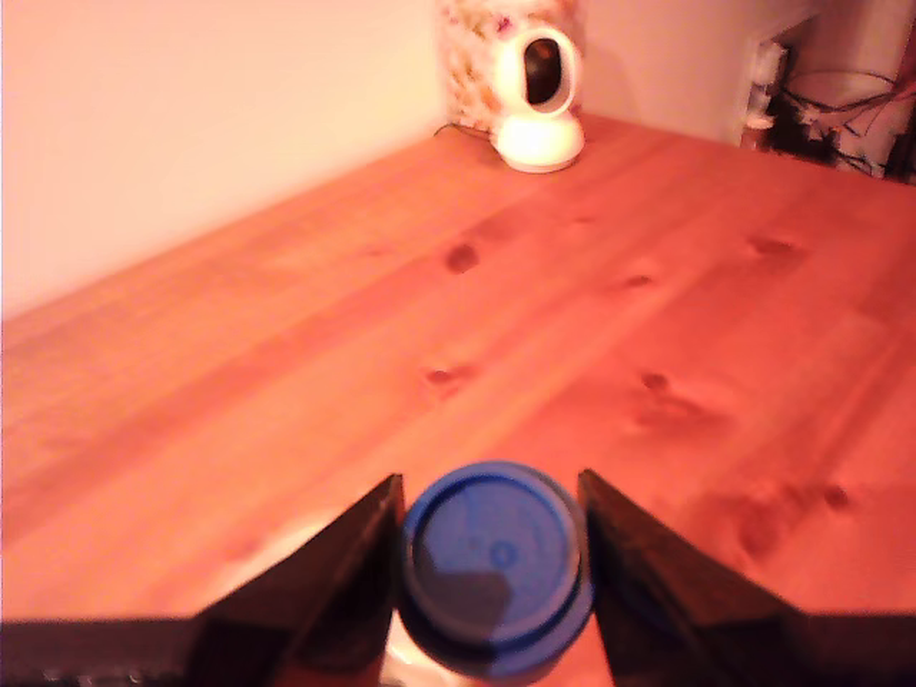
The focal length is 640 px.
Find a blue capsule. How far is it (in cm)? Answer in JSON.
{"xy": [493, 567], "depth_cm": 10.9}
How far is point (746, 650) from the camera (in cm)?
6.0
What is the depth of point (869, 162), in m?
1.248
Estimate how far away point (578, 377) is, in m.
0.389
